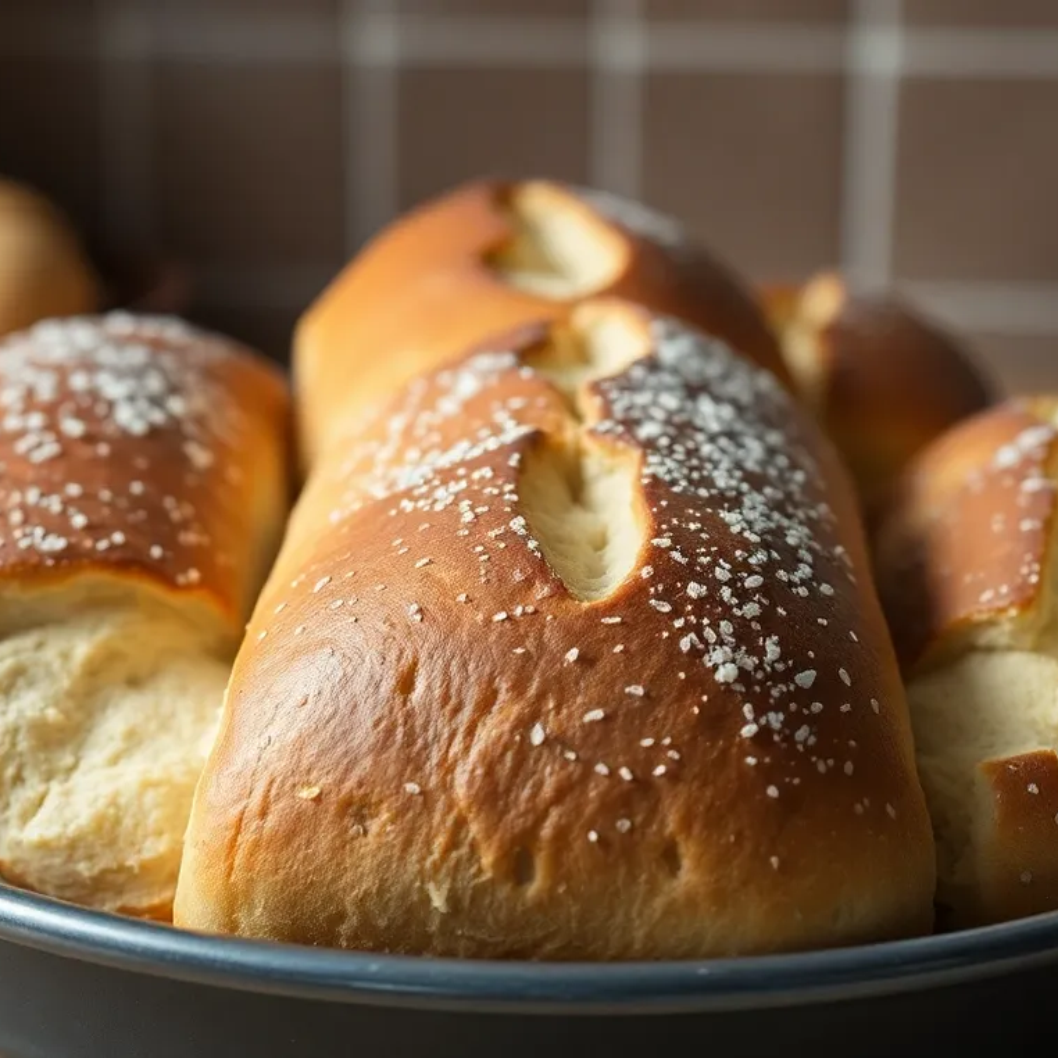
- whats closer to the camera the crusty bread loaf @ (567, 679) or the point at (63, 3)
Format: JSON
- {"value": "crusty bread loaf @ (567, 679)"}
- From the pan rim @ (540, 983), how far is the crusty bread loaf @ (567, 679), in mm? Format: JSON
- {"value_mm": 52}
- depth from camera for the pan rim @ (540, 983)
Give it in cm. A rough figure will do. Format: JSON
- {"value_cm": 39}
